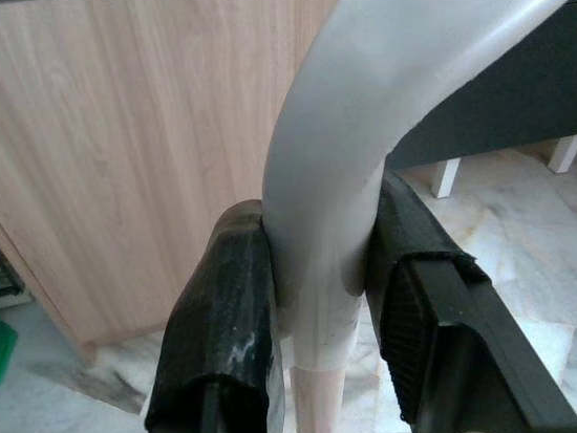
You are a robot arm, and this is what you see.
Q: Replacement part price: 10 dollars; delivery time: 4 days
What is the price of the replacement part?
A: 10 dollars
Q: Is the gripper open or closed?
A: Partly closed, around an object
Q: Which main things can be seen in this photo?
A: Gripper fingers, curved pale tube, wood-grain panel, marbled floor, dark furniture with white legs
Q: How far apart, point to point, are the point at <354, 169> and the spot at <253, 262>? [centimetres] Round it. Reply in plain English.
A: 2 cm or so.
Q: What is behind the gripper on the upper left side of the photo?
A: A light wood-grain panel is behind the gripper on the upper left.
